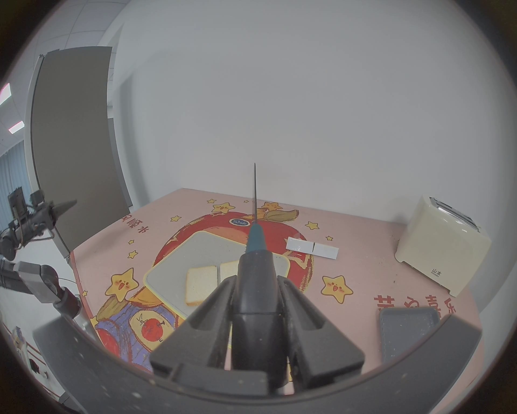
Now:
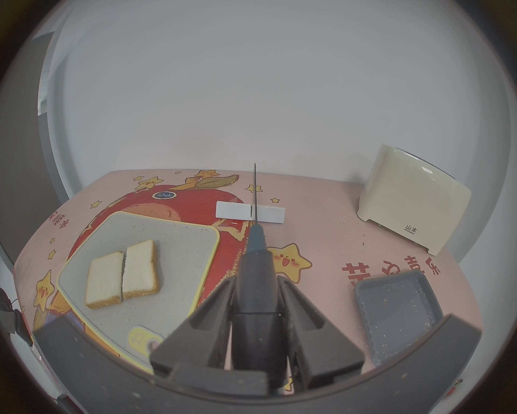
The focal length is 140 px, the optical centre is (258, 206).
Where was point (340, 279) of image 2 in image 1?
[371, 306]
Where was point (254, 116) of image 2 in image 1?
[315, 162]
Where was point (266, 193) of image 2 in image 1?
[322, 231]
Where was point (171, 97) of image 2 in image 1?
[245, 138]
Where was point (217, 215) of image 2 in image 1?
[287, 247]
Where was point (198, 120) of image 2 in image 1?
[267, 160]
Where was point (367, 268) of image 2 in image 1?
[392, 300]
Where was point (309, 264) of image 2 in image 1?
[351, 292]
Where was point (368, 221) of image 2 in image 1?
[403, 262]
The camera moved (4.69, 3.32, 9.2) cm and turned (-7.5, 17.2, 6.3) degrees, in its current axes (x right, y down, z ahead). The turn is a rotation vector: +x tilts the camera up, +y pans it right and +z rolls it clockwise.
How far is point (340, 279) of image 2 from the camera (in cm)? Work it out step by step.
In image 1: (371, 306)
Lens distortion: too large to triangulate
Estimated depth ≈ 15.3 cm
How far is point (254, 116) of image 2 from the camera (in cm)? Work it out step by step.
In image 1: (315, 162)
Lens distortion: too large to triangulate
Estimated depth ≈ 33.8 cm
